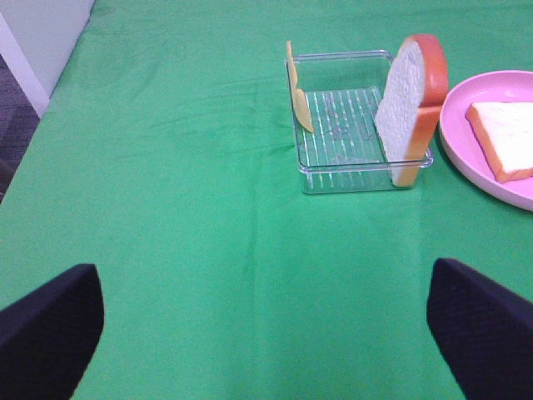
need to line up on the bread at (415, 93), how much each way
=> Right: 14.0 cm, up: 1.4 cm
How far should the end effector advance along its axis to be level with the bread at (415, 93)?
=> Roughly 27.4 cm
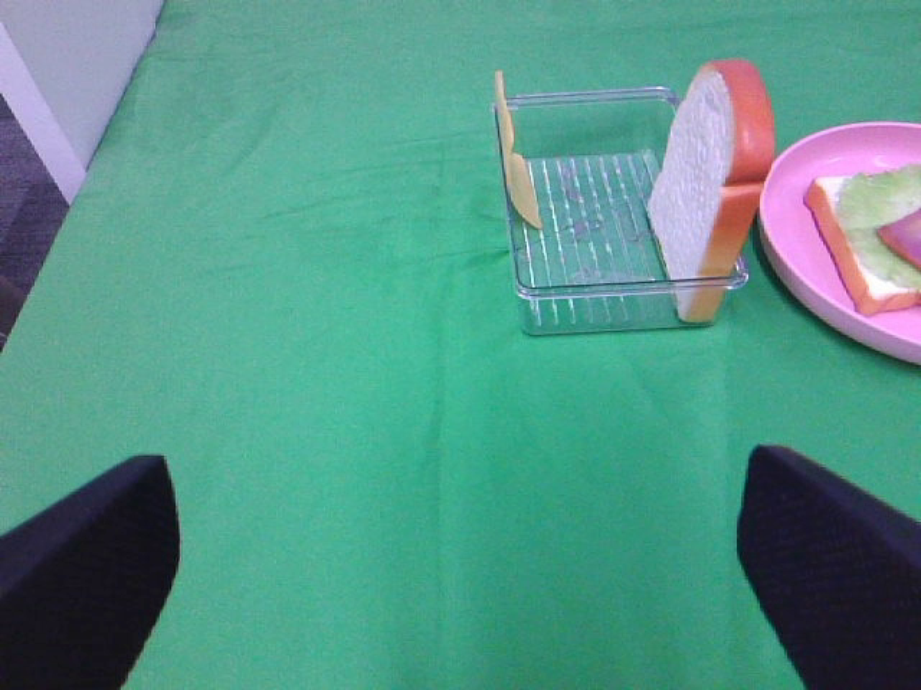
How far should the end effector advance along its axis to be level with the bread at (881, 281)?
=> Roughly 30.5 cm
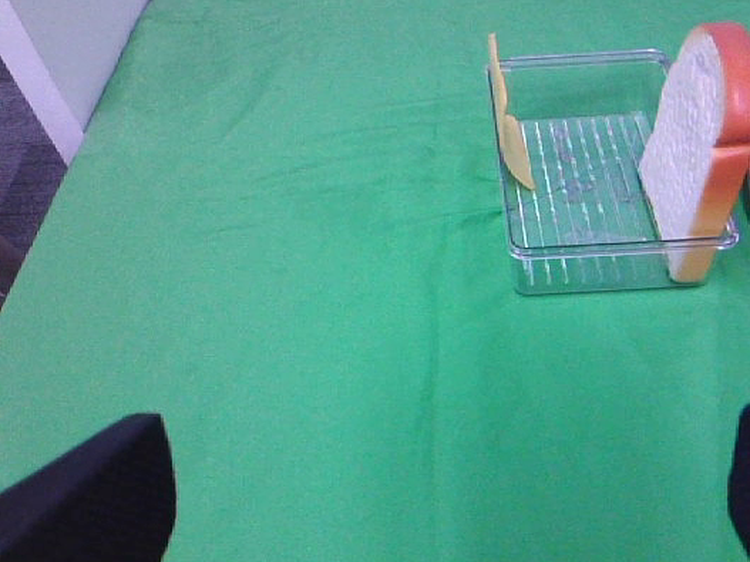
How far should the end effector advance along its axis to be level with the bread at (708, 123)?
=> Roughly 27.4 cm
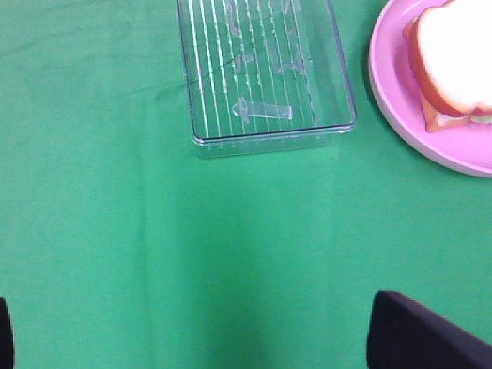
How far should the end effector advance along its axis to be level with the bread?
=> Roughly 31.3 cm
